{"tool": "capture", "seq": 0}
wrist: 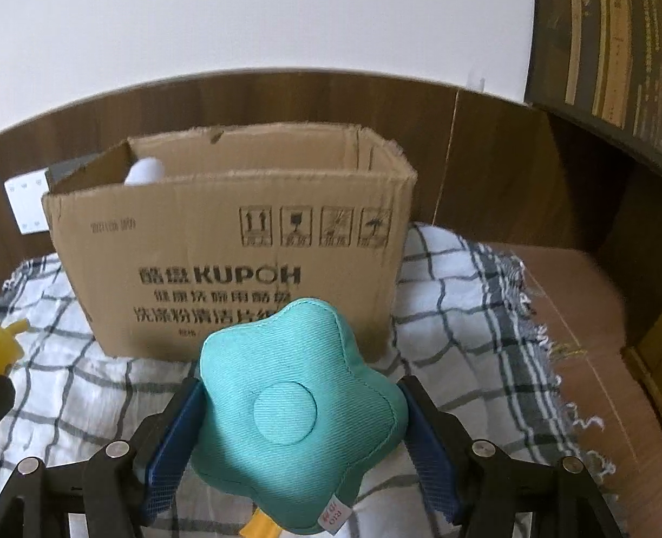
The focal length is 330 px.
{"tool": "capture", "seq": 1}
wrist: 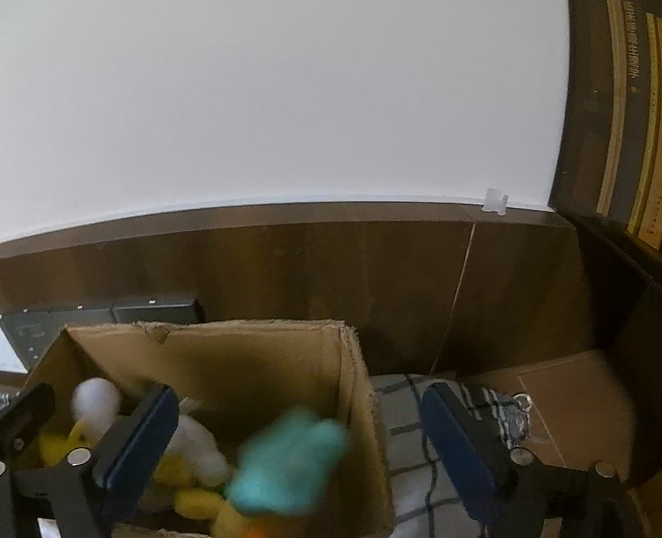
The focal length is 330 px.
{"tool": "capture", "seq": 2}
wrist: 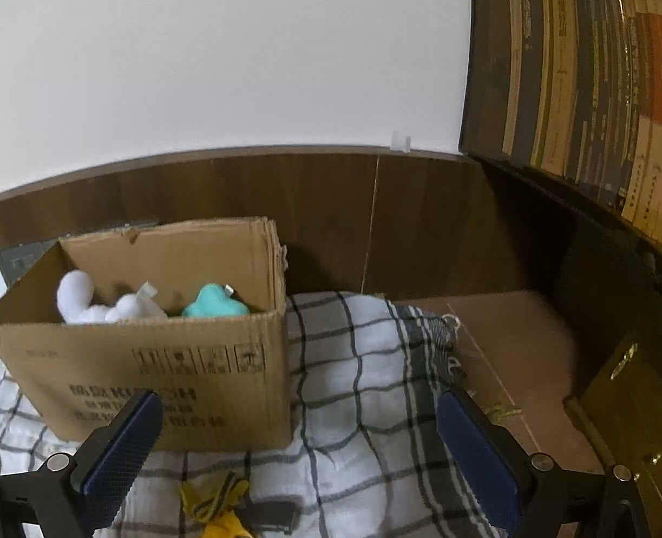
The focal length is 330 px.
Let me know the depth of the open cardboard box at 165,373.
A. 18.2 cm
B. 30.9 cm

A

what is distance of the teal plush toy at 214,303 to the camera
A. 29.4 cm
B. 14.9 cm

A

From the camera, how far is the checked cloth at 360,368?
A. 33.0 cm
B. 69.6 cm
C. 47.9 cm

A

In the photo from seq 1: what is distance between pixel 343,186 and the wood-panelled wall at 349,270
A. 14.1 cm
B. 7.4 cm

B

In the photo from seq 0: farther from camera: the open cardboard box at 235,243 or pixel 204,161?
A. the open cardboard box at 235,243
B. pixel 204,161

B

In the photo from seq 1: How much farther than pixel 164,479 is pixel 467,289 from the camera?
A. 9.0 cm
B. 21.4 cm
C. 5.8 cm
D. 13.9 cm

D

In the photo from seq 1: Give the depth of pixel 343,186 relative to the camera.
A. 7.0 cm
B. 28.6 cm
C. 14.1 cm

B

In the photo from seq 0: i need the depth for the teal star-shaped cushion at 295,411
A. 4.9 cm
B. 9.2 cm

B

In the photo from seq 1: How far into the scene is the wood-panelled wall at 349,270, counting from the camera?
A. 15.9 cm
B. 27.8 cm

B

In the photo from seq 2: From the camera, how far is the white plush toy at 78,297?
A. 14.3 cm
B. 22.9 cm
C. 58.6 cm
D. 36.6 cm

B

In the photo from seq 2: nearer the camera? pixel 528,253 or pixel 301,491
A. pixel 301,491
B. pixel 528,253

A

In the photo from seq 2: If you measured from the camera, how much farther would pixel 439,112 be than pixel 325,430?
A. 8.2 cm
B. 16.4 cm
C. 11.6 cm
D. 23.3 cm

C

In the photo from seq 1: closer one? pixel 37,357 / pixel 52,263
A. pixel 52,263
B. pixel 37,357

A

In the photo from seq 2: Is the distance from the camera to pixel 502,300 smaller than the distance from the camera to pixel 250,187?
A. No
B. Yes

A

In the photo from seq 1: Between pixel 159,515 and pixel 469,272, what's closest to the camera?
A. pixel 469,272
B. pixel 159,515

B

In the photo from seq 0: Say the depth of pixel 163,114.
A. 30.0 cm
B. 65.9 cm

A

